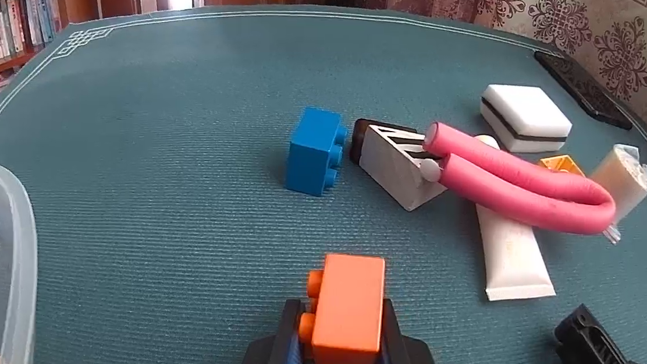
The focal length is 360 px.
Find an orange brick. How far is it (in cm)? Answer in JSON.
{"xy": [349, 317], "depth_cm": 9.7}
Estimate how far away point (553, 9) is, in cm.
43.2
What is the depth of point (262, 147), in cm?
20.3
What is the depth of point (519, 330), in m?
0.142
